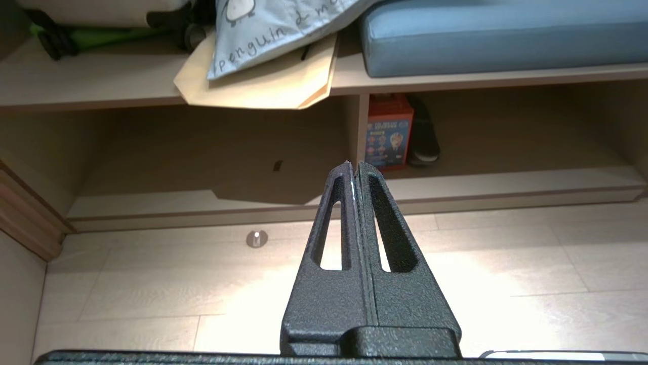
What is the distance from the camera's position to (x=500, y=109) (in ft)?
3.591

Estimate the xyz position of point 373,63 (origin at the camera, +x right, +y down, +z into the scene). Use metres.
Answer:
(0.090, -0.223, 0.608)

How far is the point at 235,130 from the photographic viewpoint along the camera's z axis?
3.543ft

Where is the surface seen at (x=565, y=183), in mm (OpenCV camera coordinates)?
(651, -3, 886)

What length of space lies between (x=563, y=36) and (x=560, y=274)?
554 mm

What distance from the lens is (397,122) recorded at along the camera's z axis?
824mm

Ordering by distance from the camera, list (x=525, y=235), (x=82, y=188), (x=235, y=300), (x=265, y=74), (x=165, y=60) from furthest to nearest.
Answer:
(x=82, y=188)
(x=525, y=235)
(x=235, y=300)
(x=165, y=60)
(x=265, y=74)

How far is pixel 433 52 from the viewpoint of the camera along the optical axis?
59.4cm

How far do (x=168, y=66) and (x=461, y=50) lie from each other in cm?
57.7

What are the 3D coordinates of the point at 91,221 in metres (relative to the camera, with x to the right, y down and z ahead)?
(-0.633, 0.100, 0.893)

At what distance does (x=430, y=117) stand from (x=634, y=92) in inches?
21.12

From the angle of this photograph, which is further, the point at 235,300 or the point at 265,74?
the point at 235,300

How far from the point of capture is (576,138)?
3.259 feet

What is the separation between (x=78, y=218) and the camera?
2.911ft

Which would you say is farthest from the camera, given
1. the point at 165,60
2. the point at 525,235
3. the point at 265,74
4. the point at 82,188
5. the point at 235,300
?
the point at 82,188

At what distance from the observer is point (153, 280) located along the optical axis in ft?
2.750

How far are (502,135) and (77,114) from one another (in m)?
1.261

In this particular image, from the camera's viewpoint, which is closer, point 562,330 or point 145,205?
point 562,330

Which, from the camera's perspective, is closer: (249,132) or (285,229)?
(285,229)

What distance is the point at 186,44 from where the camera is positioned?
27.52 inches

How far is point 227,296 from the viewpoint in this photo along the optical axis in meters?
0.804

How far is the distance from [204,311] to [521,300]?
74.7cm

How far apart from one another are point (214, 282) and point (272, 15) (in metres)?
0.623
